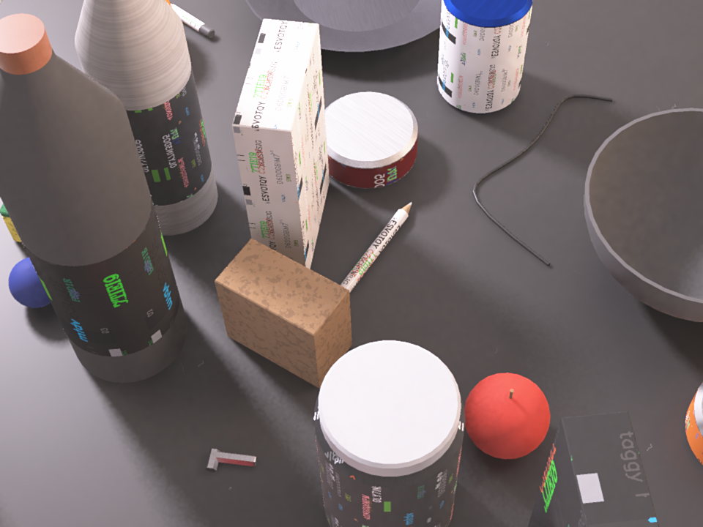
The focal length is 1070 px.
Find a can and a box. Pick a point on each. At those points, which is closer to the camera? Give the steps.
Can: pixel (482, 53), depth ≈ 87.8 cm
Box: pixel (284, 139), depth ≈ 70.8 cm
Compare the depths: 70.8 < 87.8
Closer: box
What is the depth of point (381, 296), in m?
0.838
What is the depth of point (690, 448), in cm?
75.9
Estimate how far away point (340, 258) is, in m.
0.860
